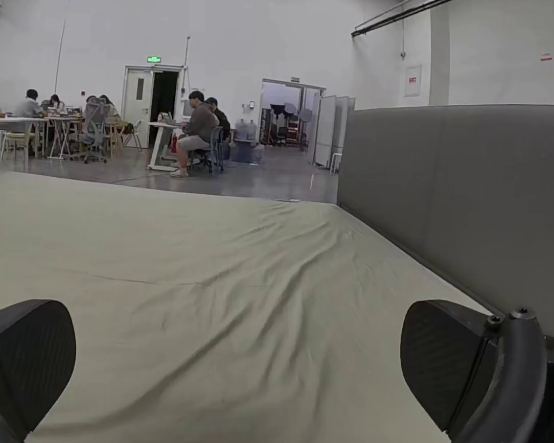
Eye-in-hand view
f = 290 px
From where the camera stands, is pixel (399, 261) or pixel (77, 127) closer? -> pixel (399, 261)
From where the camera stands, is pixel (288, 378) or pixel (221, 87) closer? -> pixel (288, 378)
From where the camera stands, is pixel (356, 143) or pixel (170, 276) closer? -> pixel (170, 276)
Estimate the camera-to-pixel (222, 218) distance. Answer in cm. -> 112.5
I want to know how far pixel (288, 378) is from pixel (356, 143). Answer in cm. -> 115.6
